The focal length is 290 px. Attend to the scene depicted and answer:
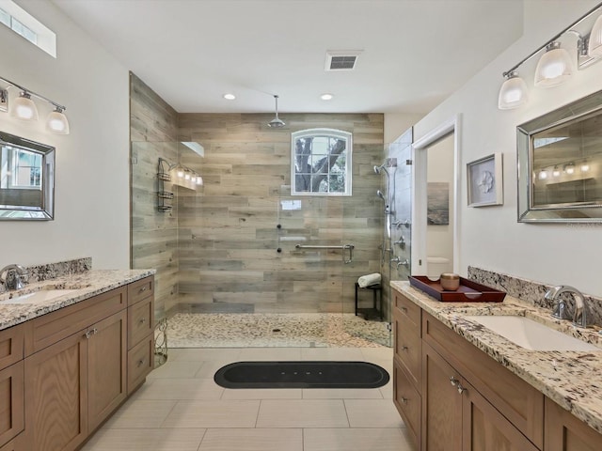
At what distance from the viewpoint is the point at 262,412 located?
6.73 ft

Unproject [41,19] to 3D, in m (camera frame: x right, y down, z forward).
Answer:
(-1.72, -1.37, 1.95)

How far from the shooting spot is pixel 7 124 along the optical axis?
171cm

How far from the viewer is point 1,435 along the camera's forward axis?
44.9 inches

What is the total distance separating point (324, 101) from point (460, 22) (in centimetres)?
170

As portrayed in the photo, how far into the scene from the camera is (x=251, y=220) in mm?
4043

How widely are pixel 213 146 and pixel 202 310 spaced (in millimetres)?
2283

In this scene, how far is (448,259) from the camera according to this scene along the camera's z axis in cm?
383

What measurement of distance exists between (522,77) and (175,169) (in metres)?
3.69

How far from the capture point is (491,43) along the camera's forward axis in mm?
2406

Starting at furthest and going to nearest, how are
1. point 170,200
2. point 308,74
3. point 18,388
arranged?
point 170,200 → point 308,74 → point 18,388

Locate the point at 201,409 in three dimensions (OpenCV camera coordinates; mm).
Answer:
(-705, 1307, 2088)

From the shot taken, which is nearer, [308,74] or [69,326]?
[69,326]

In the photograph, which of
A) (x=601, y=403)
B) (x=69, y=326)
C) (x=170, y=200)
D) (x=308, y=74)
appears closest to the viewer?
(x=601, y=403)

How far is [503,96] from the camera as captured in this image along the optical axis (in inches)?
60.4

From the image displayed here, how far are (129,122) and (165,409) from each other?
2.63 metres

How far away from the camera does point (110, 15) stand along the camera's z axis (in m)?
2.12

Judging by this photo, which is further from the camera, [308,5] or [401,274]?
[401,274]

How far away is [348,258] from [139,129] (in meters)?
2.96

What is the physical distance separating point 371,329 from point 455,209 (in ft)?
6.09

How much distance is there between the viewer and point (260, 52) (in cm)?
255

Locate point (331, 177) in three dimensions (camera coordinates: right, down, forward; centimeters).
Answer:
(43, -69, 416)
